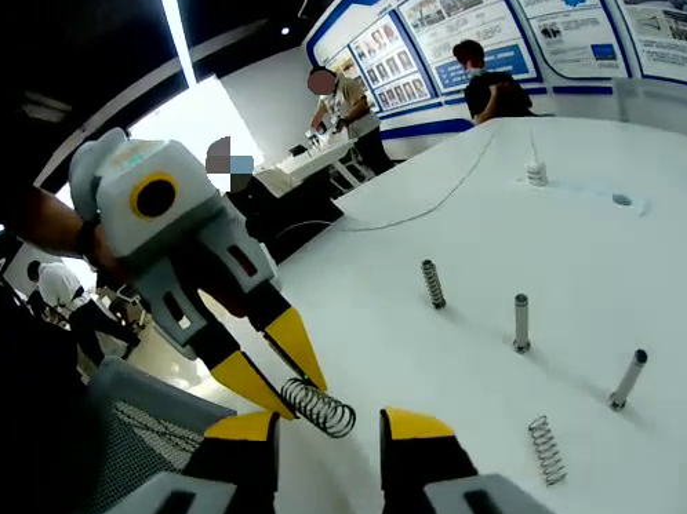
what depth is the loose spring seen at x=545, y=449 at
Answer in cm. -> 12.6 centimetres.
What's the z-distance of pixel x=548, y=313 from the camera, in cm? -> 22.3 centimetres.
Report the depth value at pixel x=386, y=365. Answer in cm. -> 26.7 centimetres.
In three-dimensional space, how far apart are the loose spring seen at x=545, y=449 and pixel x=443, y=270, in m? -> 0.251 metres.
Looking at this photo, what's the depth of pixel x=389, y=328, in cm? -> 31.0 centimetres.
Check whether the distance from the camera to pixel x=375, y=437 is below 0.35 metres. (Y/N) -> Y.
